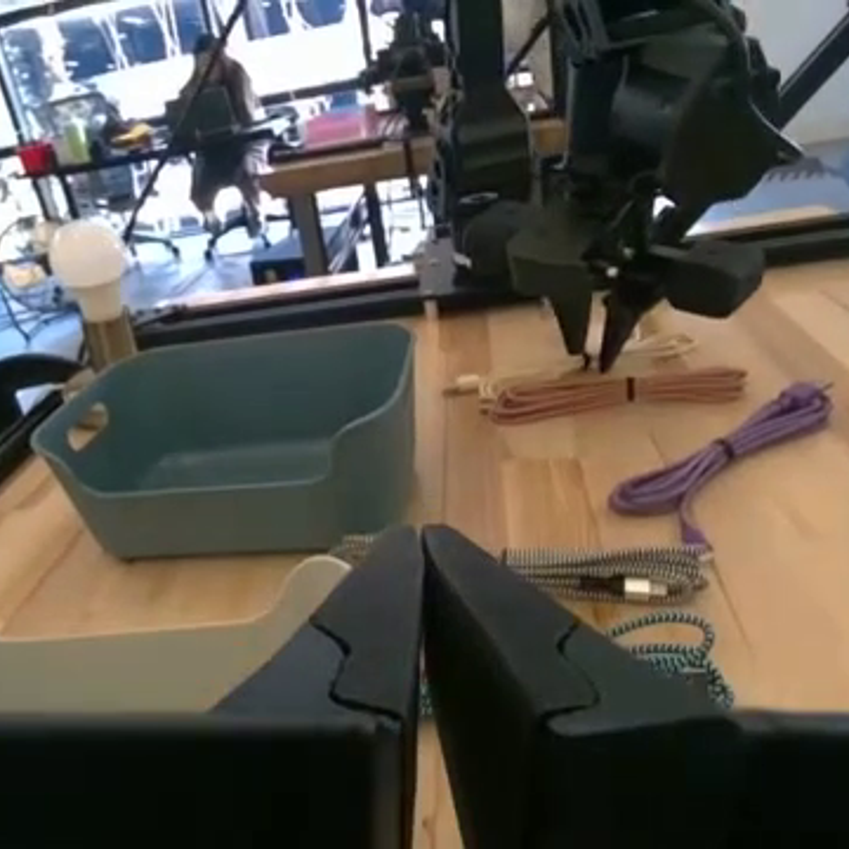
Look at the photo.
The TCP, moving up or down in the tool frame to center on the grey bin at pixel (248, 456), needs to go 5.4 inches down.
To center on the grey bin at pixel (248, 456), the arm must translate left.
